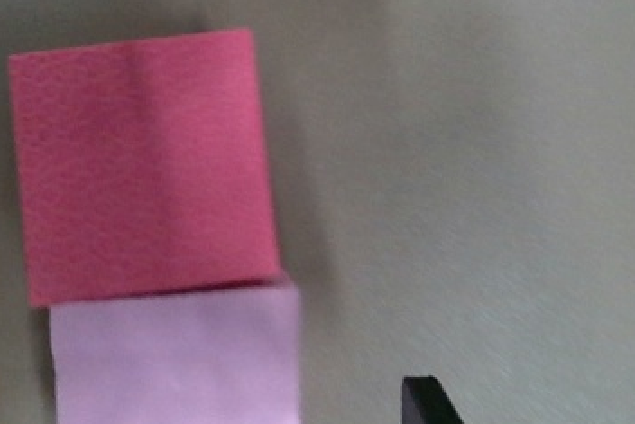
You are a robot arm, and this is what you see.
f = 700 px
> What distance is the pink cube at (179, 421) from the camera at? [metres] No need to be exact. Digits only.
0.16
